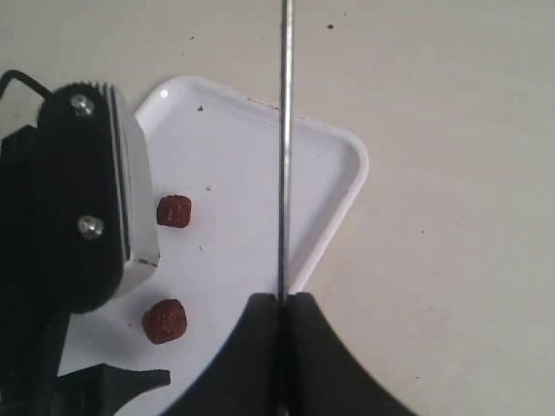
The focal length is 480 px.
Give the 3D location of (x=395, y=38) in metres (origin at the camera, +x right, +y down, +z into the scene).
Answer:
(0.093, -0.134, 0.378)

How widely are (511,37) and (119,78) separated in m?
0.321

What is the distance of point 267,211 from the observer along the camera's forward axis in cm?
33.0

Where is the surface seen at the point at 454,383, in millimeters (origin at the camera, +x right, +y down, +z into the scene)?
(94, 93, 260)

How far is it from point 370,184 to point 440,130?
6.3 centimetres

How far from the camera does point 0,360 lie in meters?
0.145

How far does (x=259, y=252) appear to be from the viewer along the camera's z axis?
318mm

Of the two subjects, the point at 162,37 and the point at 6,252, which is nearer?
the point at 6,252

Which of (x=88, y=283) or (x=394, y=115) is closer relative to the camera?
(x=88, y=283)

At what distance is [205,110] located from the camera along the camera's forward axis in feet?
1.262

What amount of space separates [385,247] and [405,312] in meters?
0.041

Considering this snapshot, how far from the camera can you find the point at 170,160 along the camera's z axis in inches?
14.51

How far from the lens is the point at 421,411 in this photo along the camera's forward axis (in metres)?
0.257

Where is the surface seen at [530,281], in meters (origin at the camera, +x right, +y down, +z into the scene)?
(0.142, 0.041, 0.274)

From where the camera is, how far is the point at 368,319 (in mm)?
285

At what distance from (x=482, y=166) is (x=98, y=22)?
0.378 meters

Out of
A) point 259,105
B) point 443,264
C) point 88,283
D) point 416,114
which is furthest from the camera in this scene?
point 259,105

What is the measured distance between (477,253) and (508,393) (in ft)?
0.251

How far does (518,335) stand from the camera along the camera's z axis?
26.3cm

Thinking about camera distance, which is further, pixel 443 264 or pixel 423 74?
pixel 423 74

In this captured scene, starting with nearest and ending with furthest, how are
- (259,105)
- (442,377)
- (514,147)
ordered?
(442,377), (514,147), (259,105)

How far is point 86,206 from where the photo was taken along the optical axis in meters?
0.128

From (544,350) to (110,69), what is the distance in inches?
15.57
